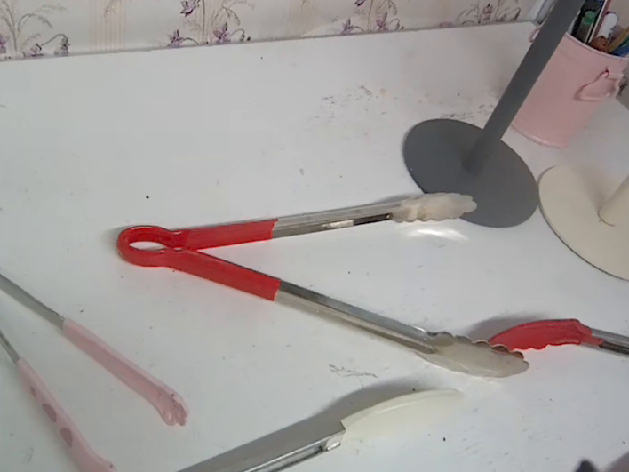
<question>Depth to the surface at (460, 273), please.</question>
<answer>About 0.523 m.</answer>
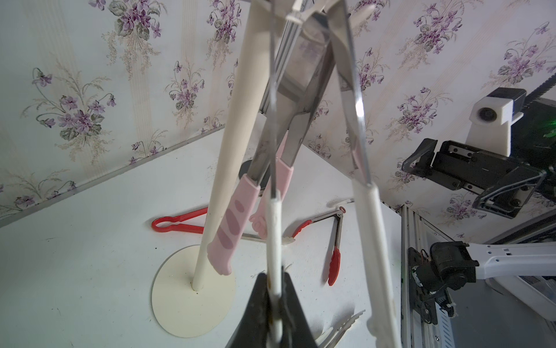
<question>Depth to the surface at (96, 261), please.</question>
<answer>About 0.321 m.</answer>
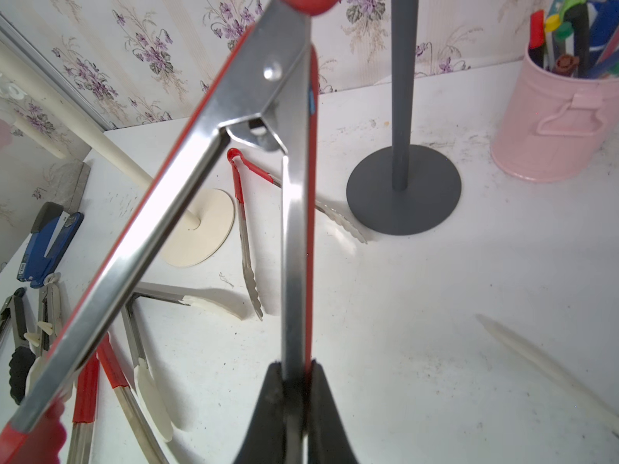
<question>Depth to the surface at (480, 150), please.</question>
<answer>About 0.352 m.</answer>
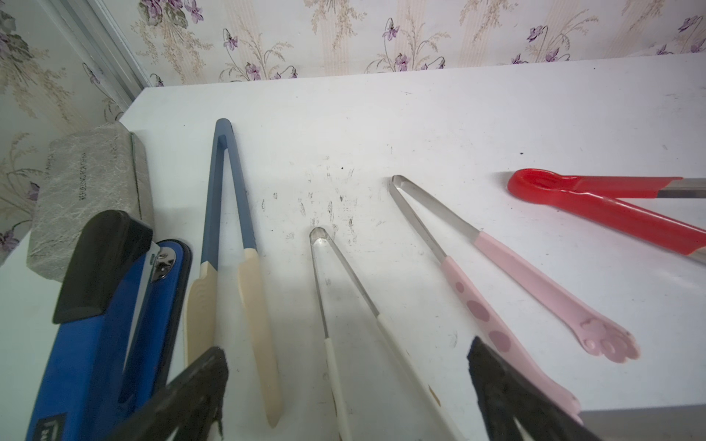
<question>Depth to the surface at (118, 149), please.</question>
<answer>About 0.241 m.</answer>
